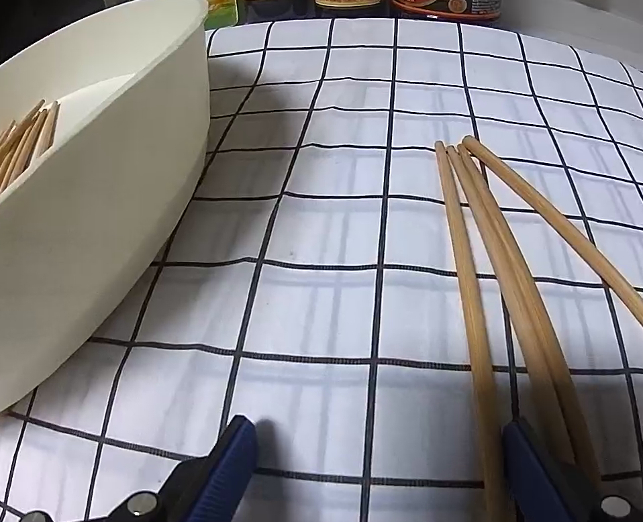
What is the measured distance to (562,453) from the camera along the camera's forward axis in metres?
0.10

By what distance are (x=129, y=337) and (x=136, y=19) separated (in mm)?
220

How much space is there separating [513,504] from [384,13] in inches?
15.15

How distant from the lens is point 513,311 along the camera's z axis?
0.14 meters

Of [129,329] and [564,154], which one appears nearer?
[129,329]

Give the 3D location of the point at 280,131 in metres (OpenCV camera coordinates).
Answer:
(-0.024, -0.073, 0.224)

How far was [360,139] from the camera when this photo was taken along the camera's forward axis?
0.21 m

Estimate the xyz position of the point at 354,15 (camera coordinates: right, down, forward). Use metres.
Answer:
(0.021, -0.224, 0.325)

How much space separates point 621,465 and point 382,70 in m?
0.26

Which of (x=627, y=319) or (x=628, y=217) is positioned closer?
(x=627, y=319)

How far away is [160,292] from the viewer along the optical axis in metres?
0.16

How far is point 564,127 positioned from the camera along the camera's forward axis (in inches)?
8.38

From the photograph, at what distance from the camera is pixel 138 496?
7.3cm

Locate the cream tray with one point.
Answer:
[113, 188]

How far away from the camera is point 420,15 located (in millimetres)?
296

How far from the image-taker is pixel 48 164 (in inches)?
3.56

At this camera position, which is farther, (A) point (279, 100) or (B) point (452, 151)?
(A) point (279, 100)

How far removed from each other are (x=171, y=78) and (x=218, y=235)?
2.85 inches
